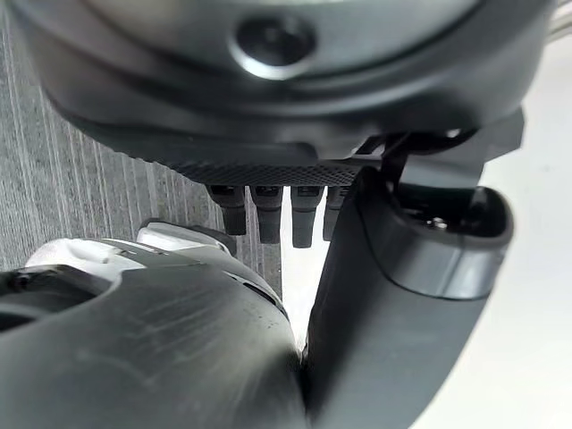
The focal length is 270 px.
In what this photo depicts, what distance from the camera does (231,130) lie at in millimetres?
56

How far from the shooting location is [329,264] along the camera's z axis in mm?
78

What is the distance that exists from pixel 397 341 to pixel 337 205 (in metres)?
0.08

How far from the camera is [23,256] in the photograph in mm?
438

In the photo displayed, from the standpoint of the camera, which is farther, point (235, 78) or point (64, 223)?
point (64, 223)

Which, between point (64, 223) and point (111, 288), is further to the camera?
point (64, 223)

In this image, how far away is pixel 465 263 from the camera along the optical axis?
0.180ft

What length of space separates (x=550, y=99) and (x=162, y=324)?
29.7cm

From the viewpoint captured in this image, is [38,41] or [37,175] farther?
[37,175]

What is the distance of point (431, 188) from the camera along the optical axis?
6.5cm

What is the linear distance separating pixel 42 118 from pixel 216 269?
501 mm

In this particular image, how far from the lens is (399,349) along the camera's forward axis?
6.7 cm

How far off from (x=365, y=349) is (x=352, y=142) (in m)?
0.05

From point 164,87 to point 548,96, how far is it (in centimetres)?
28.2

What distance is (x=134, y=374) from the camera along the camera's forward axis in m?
0.06

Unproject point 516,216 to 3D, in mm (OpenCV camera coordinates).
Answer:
(187, -8, 234)

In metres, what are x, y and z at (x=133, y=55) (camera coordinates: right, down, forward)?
(-0.027, -0.028, 0.045)

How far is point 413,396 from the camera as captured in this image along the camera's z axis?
78 mm

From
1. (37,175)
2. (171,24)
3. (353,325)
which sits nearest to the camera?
(171,24)

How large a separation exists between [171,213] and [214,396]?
1.613 feet

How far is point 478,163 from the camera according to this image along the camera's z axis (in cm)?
6.3

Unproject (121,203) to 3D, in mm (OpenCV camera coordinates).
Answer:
(-310, -40, 476)

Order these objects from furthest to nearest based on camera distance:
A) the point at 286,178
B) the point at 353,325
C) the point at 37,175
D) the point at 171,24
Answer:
the point at 37,175
the point at 286,178
the point at 353,325
the point at 171,24
